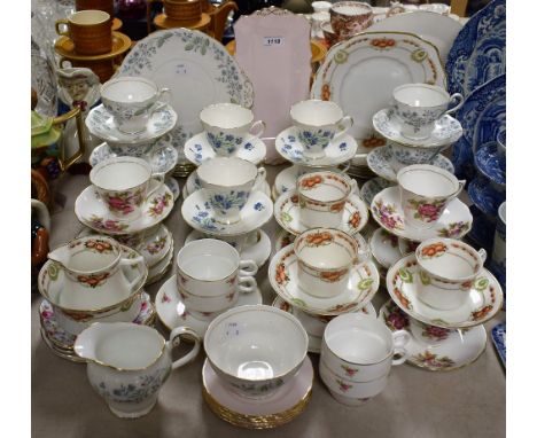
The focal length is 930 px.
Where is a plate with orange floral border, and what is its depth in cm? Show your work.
Position in the image: (435, 317)
Opposite edges: (386, 284), (499, 309)
Apparent span = sqrt((499 - 386)^2 + (309 - 284)^2) = 116 px
Real span: about 15.7 cm
Depth = focal length * real span / apparent span = 930 * 15.7 / 116 = 125.9 cm
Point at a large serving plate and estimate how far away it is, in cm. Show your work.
Position in the image: (188, 75)
Opposite edges: (135, 45), (249, 107)
Apparent span = sqrt((249 - 135)^2 + (107 - 45)^2) = 130 px
Real span: about 21.3 cm
Depth = focal length * real span / apparent span = 930 * 21.3 / 130 = 152.4 cm
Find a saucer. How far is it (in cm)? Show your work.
Position in the image: (70, 338)
Opposite edges: (41, 329), (154, 311)
Apparent span = sqrt((154 - 41)^2 + (329 - 311)^2) = 114 px
Real span: about 15.5 cm
Depth = focal length * real span / apparent span = 930 * 15.5 / 114 = 126.4 cm
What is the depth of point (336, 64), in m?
1.53
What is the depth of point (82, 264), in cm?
125.1
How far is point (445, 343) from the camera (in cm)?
127.3
